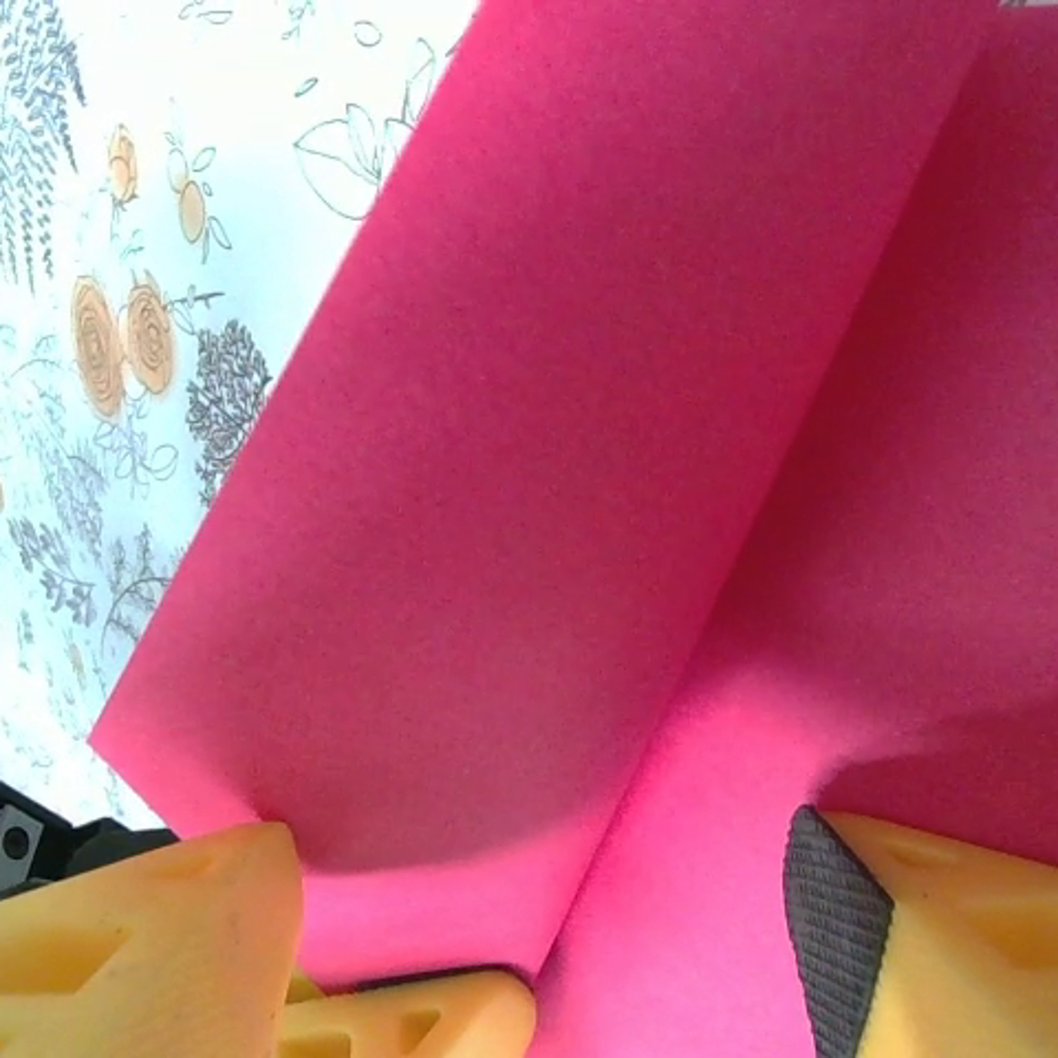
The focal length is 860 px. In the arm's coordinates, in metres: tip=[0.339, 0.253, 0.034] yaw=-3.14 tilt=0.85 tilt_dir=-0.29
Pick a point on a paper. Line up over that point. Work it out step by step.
Paper: pixel (417, 644)
Going straight down, the gripper lands at: (621, 816)
Error right in the image ≈ -0.005 m
Error up in the image ≈ 0.026 m
Image right, in the arm's axes = (cos(yaw), sin(yaw)) = (cos(-3.14), sin(-3.14)) = (-1.000, -0.002)
Image up, in the arm's axes = (-sin(yaw), cos(yaw)) = (0.002, -1.000)
Move = error right * image right + error up * image up = -0.005 * (-1.000, -0.002) + 0.026 * (0.002, -1.000) = (0.005, -0.026) m
Target = tip + move = (0.339, 0.253) + (0.005, -0.026) = (0.344, 0.227) m
Distance to move = sqrt(0.005^2 + (-0.026)^2) = 0.026 m
Already lined up (within 0.02 m)? 0.026 >= 0.02, so no
